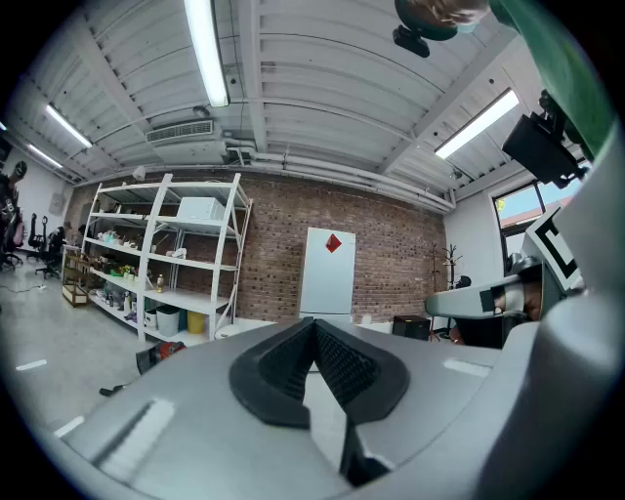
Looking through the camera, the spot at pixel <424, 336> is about 1.65m away.
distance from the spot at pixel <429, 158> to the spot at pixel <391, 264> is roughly 1.87m
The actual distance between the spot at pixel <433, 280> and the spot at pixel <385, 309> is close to 1.31m.
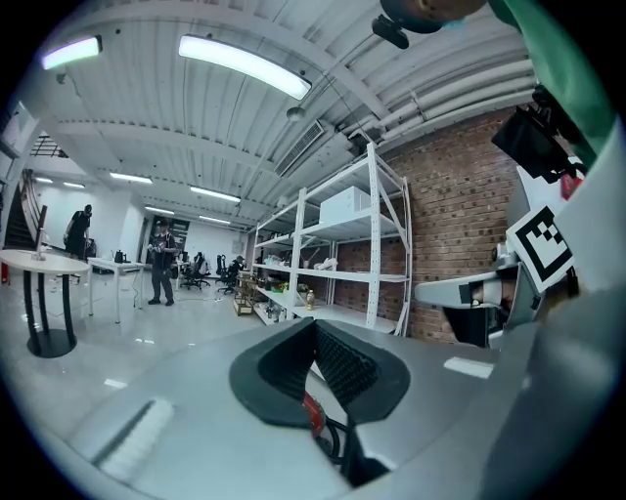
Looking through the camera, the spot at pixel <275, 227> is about 3.08m away.
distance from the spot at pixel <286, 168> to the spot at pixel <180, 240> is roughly 5.85m
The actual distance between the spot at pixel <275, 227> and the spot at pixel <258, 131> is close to 1.82m.
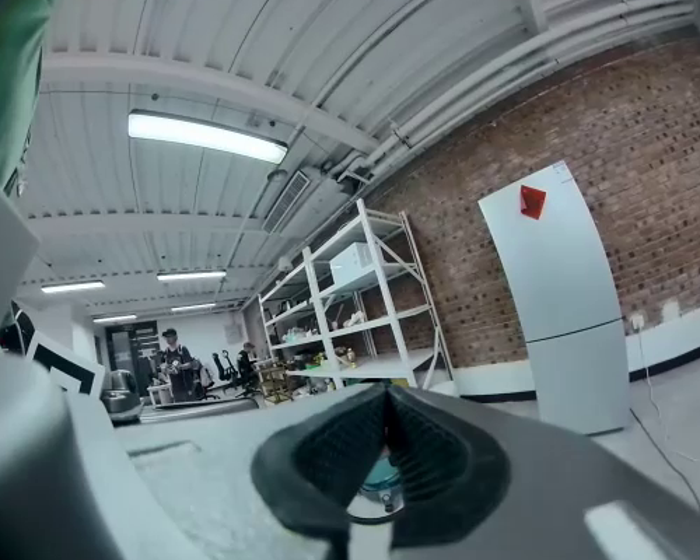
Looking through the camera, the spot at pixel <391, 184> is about 2.25m away.
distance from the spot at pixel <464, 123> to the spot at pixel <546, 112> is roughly 0.76m
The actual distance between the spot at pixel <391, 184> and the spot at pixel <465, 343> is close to 1.88m.
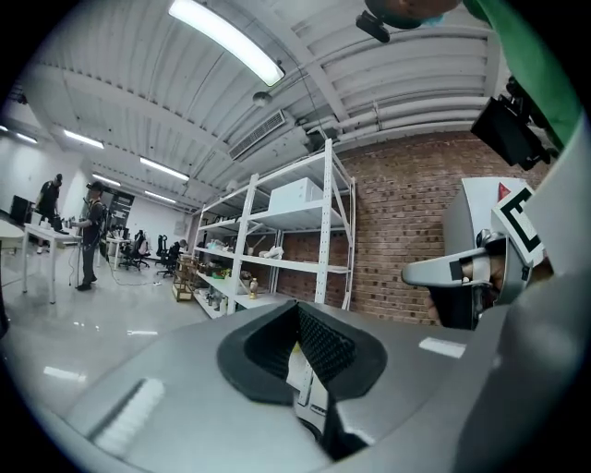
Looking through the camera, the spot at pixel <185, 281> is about 2.31m away.
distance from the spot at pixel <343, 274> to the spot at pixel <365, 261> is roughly 0.26m
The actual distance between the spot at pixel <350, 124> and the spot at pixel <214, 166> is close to 3.05m.
